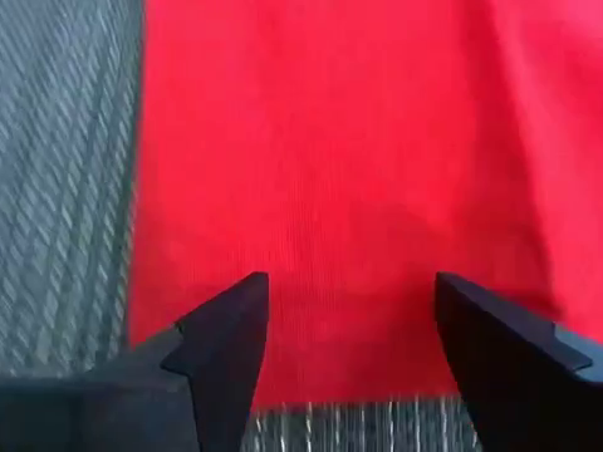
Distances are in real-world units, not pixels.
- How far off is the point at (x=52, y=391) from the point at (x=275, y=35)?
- Looks like 13.7 centimetres.
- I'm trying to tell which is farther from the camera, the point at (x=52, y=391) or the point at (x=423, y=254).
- The point at (x=423, y=254) is farther.
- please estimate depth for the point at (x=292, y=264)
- About 12.4 centimetres from the camera.
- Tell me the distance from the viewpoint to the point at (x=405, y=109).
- It's about 13.3 centimetres away.
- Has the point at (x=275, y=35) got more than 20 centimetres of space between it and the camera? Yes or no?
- no
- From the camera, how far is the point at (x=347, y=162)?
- 13.1 centimetres.
